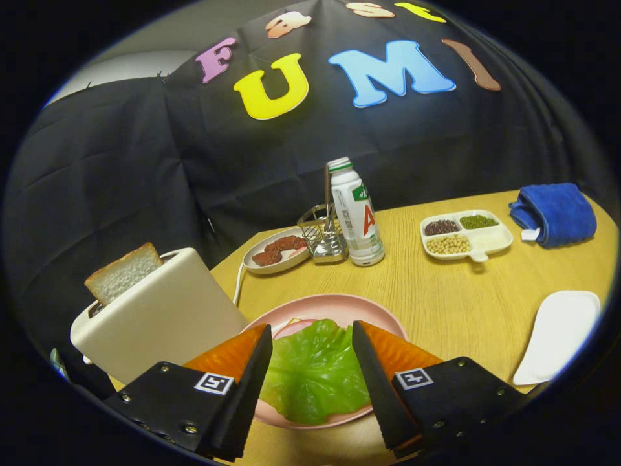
Question: From the camera's point of view, is the cream toaster located at [160, 318] or the white bottle located at [356, 213] farther away?
Answer: the white bottle

Question: I'd like to know the distance between the cream toaster located at [160, 318] and pixel [405, 189]. Measure in centimeters.
Answer: about 67.8 cm

Question: Is the green lettuce leaf located at [312, 375] or the pink plate located at [338, 307] the nearer one?
Answer: the green lettuce leaf

Question: How much distance lies between the wooden table located at [448, 290] and the green lettuce leaf located at [312, 375], point to point in centimeters?
Answer: about 19.8 cm

